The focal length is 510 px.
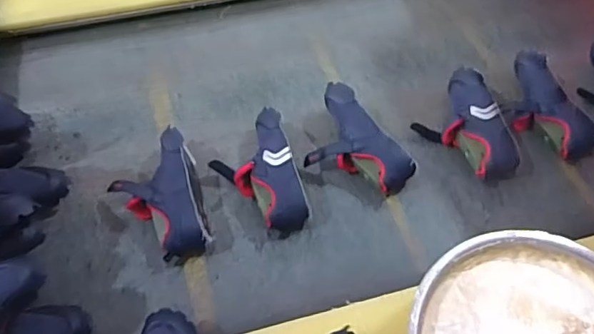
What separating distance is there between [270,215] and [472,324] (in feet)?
1.122

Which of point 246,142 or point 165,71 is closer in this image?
point 246,142

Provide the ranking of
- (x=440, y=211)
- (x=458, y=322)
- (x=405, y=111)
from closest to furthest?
(x=458, y=322), (x=440, y=211), (x=405, y=111)

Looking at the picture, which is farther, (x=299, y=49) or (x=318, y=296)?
(x=299, y=49)

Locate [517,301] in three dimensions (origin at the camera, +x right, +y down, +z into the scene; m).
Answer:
(0.302, 0.185, 0.701)

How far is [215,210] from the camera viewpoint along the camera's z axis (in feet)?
2.963

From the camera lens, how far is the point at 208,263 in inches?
32.94

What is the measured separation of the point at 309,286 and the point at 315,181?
0.663 feet

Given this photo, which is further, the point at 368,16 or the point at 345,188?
the point at 368,16

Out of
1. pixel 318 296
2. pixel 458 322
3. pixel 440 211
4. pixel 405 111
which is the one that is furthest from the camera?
pixel 405 111

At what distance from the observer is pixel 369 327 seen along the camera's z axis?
2.388 feet

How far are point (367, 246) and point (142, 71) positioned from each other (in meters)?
0.605

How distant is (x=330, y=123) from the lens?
1.006m

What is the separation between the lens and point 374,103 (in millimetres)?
1053

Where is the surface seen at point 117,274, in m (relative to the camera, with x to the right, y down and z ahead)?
(-0.291, 0.174, 0.827)

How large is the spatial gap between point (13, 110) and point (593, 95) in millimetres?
1111

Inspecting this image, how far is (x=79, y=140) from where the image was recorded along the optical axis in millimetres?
975

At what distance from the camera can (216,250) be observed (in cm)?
85.2

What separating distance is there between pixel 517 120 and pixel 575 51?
288 millimetres

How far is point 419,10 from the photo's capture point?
123.7cm

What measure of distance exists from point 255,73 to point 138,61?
0.262 meters

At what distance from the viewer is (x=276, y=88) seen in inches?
41.57

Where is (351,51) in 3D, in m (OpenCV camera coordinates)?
(0.121, -0.257, 1.134)
